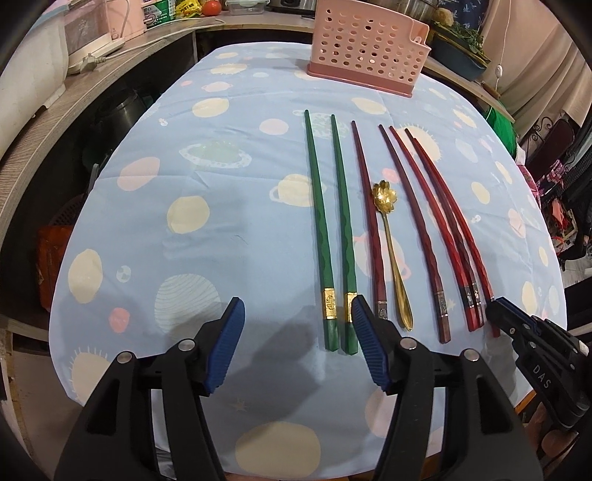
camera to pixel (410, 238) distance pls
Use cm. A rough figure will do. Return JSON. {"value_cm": 17}
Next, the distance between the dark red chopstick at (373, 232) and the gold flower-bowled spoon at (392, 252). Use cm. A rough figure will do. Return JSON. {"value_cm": 2}
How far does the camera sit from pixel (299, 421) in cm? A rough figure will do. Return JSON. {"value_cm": 10}
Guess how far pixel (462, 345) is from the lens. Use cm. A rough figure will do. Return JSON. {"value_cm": 13}
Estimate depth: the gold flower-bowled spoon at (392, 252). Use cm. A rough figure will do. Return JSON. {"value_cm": 16}
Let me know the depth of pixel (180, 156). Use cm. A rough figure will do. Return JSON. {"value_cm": 18}
